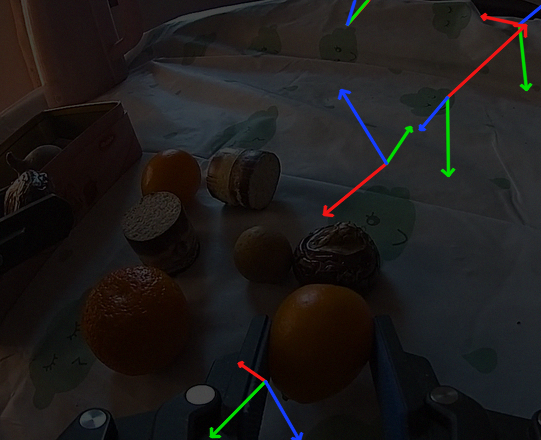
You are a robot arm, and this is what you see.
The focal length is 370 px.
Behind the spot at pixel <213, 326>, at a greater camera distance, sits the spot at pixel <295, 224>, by 36 mm.
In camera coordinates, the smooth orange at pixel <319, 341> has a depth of 98 mm.
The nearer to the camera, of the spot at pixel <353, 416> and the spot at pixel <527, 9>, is the spot at pixel <353, 416>.
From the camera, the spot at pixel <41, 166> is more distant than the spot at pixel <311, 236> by 75 mm.
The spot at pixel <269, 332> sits 108 mm from the camera.
